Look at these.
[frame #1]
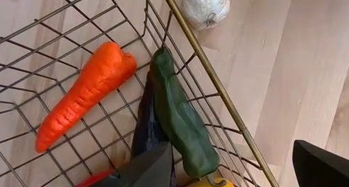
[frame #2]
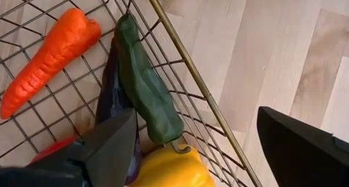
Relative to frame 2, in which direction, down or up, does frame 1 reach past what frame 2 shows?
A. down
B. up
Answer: B.
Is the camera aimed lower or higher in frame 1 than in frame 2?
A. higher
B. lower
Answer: A.
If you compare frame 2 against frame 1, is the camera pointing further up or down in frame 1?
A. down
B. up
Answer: B.
